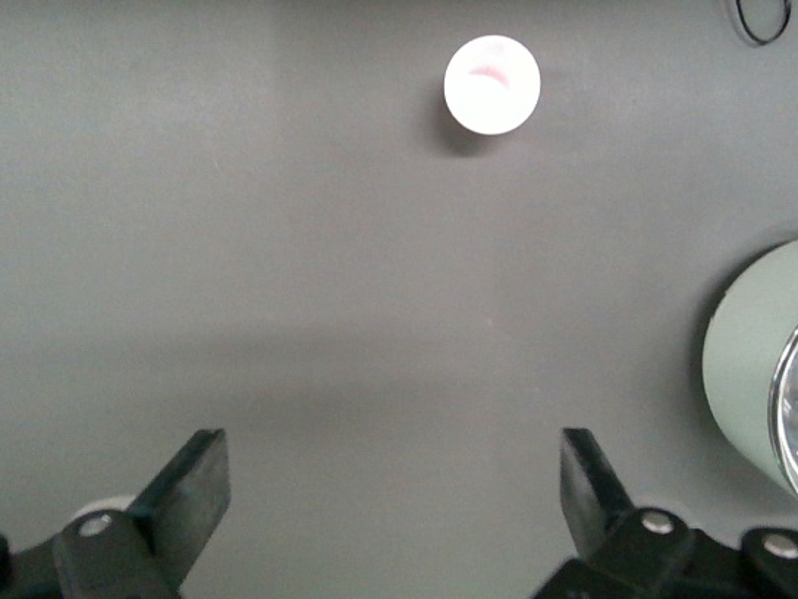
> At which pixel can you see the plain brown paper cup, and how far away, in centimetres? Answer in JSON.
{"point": null, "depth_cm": null}
